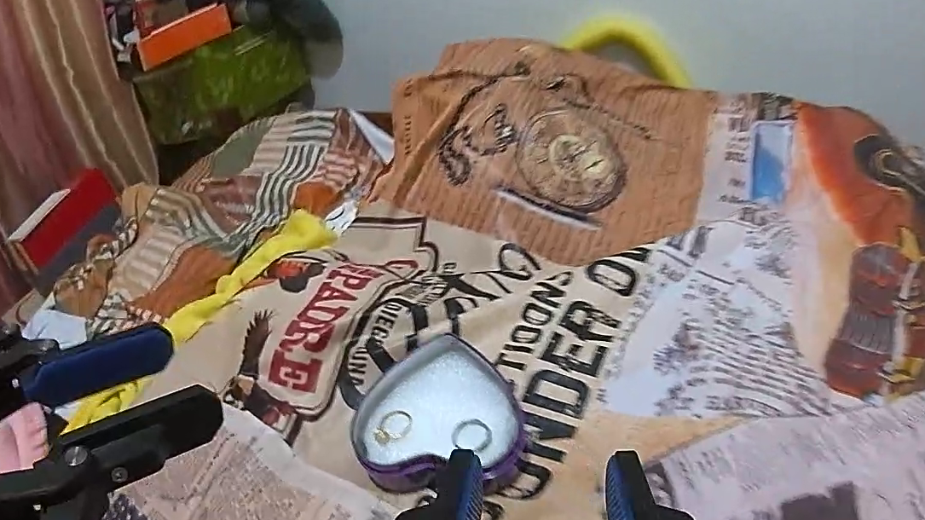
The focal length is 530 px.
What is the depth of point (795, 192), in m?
0.57
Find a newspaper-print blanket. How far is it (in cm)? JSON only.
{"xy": [767, 330], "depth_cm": 37.6}
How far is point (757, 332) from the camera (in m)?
0.37
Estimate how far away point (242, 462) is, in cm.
29.0
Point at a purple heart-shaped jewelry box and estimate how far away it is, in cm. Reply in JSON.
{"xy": [439, 419], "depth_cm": 30.5}
